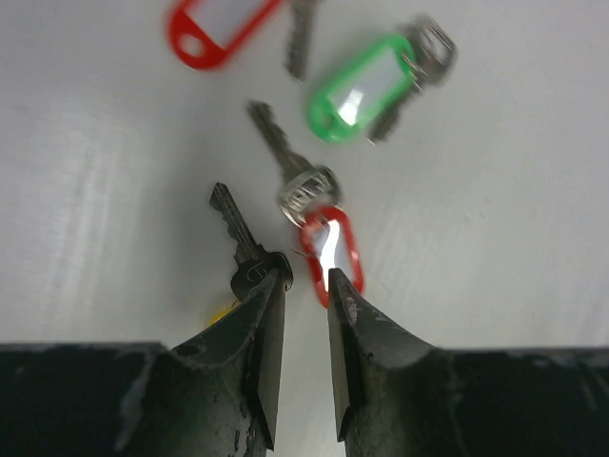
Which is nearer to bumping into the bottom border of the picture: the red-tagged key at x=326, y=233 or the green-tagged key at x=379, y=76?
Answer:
the red-tagged key
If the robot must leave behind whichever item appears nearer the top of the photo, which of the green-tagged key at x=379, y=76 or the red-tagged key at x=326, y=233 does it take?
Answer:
the red-tagged key
